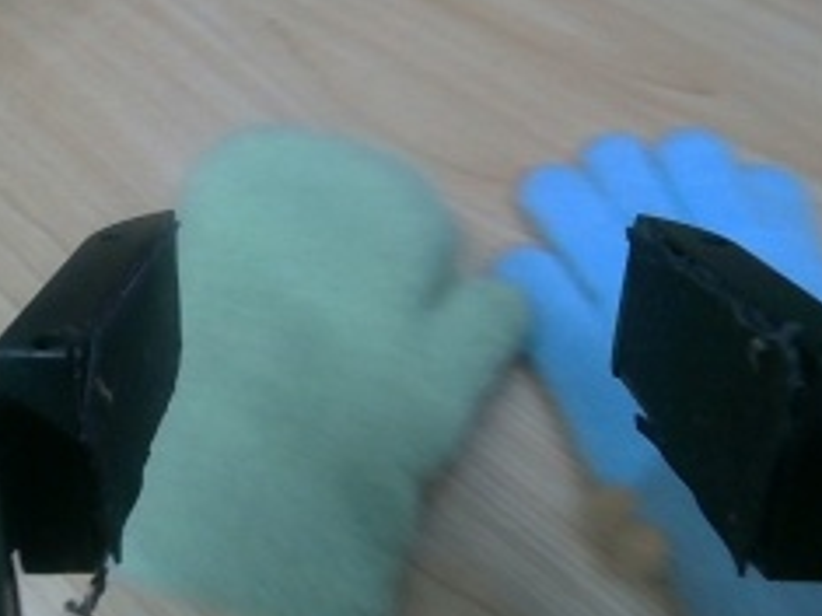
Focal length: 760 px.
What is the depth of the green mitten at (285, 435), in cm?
16.2
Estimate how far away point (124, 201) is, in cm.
20.9
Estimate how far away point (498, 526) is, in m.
0.162
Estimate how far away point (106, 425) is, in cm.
7.4
